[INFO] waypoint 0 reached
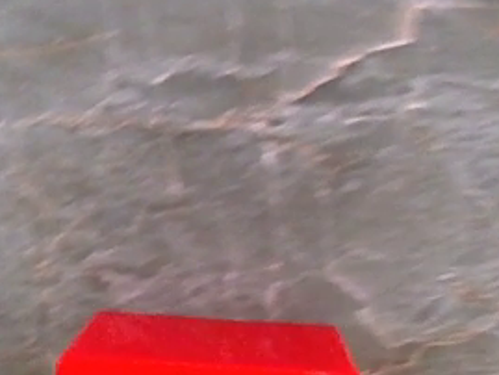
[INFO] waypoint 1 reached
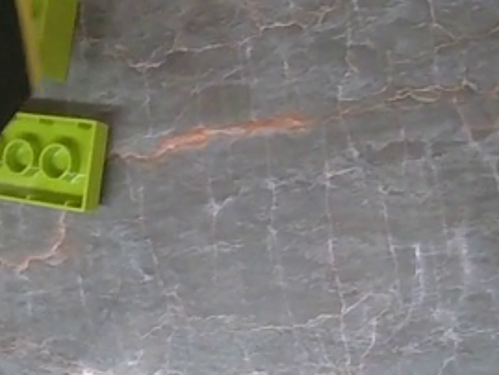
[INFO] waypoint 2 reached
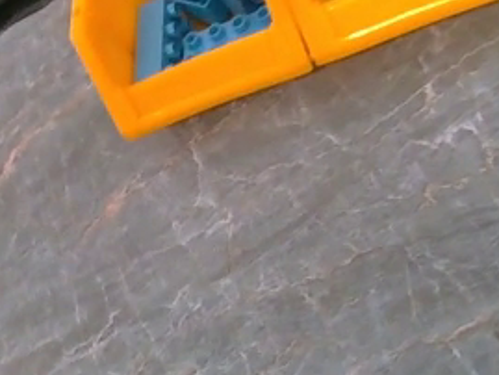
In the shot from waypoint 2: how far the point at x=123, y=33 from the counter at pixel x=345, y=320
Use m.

0.220

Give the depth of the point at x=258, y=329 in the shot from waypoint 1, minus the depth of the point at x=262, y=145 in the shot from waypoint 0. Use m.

0.149

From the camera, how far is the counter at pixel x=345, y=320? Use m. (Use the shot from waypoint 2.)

0.344

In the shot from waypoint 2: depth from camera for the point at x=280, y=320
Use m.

0.359

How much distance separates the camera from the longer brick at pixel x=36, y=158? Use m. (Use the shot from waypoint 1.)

0.259

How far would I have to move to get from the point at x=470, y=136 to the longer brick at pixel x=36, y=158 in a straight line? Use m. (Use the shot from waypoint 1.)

0.147

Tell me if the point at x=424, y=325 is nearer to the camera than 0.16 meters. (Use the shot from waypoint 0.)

Yes.

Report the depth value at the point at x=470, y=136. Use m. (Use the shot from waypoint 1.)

0.222

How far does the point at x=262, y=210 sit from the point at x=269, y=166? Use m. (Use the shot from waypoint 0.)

0.006

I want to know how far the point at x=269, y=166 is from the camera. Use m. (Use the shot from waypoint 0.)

0.090

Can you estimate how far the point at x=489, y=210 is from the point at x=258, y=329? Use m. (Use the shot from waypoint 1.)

0.081

